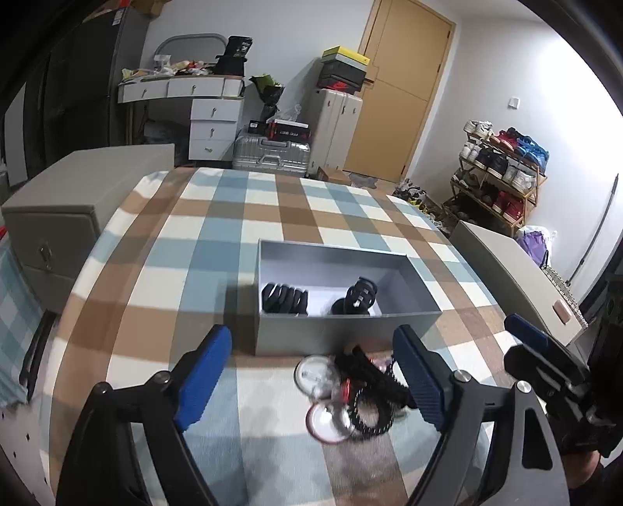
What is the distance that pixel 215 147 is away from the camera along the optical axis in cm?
144.4

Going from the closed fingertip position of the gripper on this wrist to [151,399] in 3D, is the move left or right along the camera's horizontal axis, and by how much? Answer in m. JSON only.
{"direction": "left", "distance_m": 0.051}

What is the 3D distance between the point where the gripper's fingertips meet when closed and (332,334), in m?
0.075

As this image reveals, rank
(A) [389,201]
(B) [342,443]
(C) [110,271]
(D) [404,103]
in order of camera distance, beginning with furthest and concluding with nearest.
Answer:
(D) [404,103] → (A) [389,201] → (C) [110,271] → (B) [342,443]

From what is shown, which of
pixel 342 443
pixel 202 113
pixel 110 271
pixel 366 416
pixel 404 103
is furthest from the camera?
pixel 404 103

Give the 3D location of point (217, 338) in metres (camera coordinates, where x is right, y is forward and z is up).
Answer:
(-0.042, 0.096, -0.032)

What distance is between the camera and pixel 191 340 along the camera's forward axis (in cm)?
19.9

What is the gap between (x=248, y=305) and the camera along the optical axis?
0.250m

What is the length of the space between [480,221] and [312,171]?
126.2 cm

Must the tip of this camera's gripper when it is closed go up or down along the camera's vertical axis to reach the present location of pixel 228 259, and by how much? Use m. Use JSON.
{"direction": "up", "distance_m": 0.043}

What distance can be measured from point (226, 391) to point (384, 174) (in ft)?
8.404

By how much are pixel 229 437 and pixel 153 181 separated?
0.476 metres

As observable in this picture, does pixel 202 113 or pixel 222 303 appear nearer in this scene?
pixel 222 303

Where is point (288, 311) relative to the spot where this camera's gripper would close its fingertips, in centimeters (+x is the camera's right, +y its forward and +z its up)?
(-2.1, 8.1, -0.5)

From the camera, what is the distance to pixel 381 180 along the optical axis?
237.2 cm

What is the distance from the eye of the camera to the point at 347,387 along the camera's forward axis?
0.180 m

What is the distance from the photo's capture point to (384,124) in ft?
6.439

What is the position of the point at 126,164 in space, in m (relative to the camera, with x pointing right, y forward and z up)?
(-0.399, 0.364, 0.219)

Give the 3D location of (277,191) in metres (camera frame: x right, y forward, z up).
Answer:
(-0.074, 0.489, 0.159)

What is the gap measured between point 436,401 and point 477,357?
0.286 m

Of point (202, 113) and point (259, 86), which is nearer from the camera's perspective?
point (202, 113)

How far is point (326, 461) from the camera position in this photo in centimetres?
14.4

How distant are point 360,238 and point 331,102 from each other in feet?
4.576

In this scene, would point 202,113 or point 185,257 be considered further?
point 202,113

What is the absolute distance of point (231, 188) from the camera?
455 millimetres

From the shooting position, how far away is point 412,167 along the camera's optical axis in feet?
7.507

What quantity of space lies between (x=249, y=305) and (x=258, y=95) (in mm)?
1945
